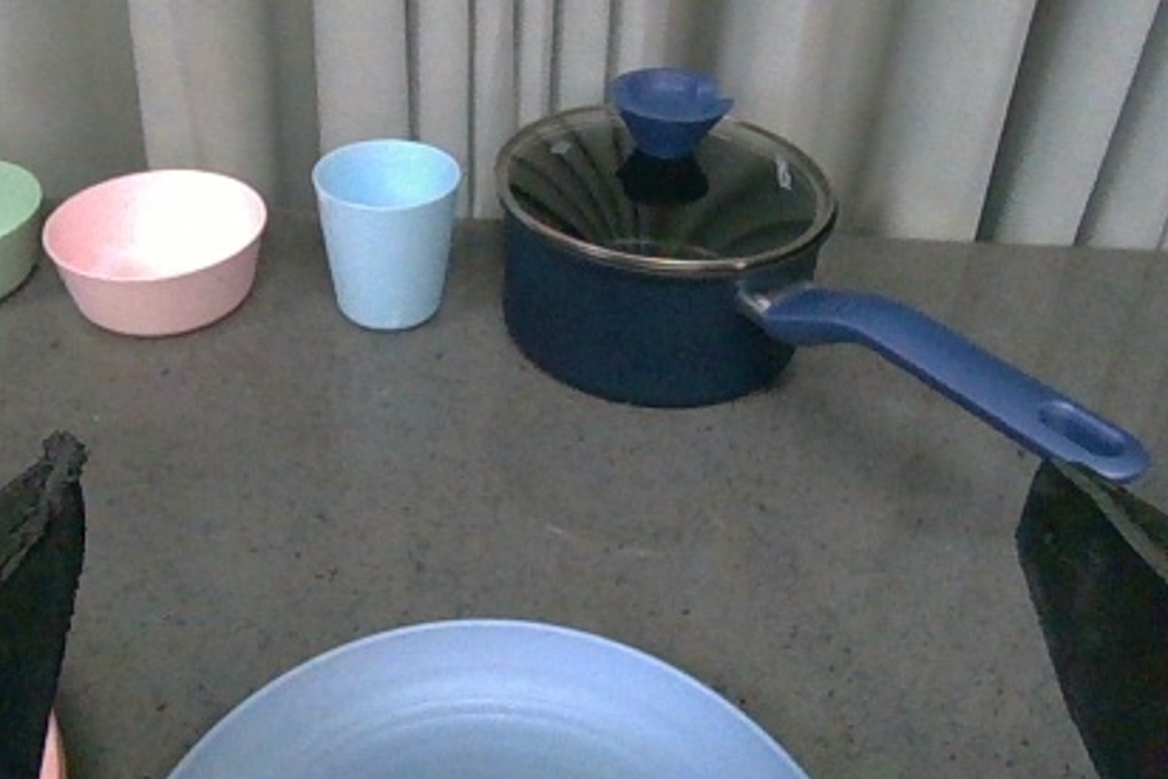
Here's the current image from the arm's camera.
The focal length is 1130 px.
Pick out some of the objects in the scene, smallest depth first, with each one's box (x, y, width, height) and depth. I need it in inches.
- dark blue saucepan: [496, 68, 652, 414], 20.5 in
- light blue cup: [312, 139, 150, 192], 25.0 in
- pink bowl: [43, 170, 223, 167], 25.9 in

